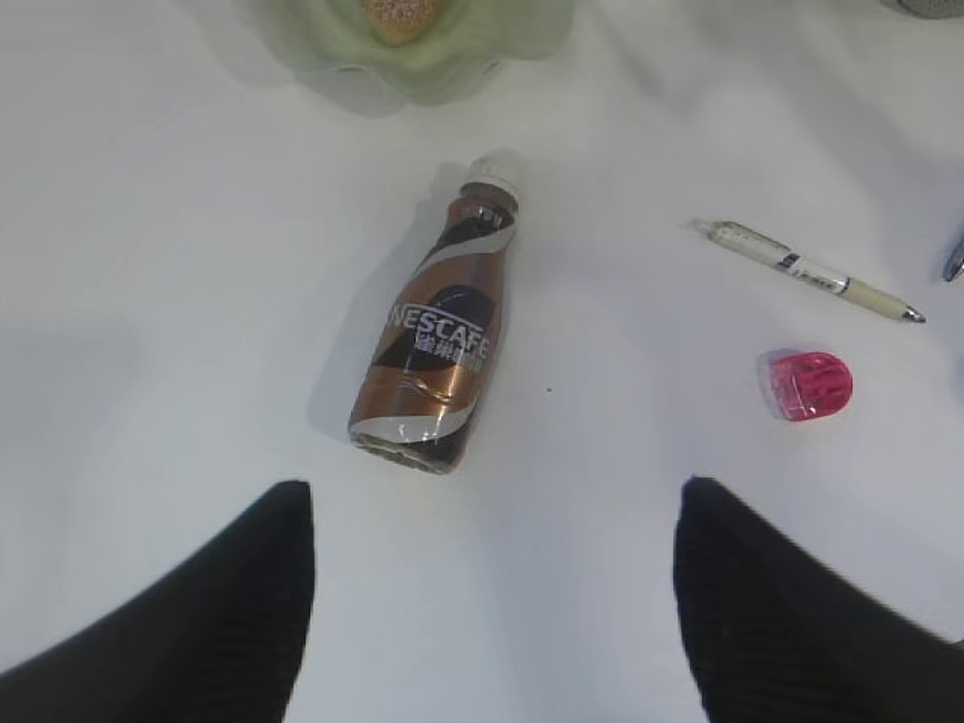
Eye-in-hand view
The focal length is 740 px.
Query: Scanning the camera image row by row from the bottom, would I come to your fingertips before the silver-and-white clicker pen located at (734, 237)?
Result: Yes.
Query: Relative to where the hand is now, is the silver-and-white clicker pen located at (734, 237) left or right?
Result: Right.
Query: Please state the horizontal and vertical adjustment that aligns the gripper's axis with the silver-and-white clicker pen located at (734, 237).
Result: Right 143 mm; down 30 mm.
